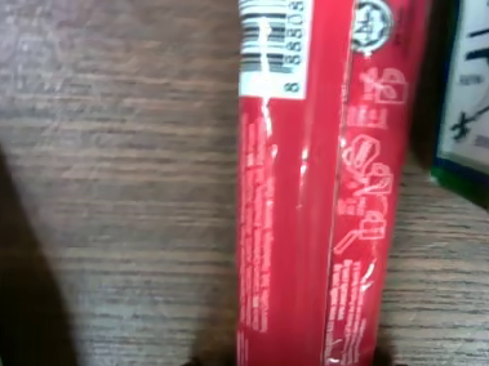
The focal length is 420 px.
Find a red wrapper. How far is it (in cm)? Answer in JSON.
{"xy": [330, 58], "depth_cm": 6.4}
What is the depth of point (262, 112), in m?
0.07
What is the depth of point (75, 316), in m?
0.09
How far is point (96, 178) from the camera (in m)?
0.08
